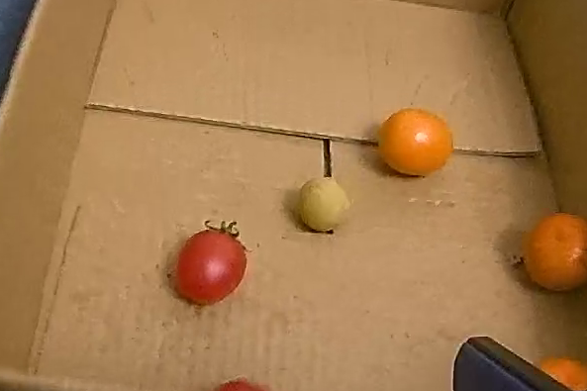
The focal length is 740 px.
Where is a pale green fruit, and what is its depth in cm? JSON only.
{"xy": [326, 202], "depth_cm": 36.0}
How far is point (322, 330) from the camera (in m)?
0.334
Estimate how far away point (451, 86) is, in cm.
44.0
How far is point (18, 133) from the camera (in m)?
0.282
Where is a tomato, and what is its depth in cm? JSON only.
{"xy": [210, 264], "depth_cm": 32.4}
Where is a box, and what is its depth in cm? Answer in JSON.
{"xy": [238, 5], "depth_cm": 46.9}
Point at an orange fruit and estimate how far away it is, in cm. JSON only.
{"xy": [414, 140], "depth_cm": 37.8}
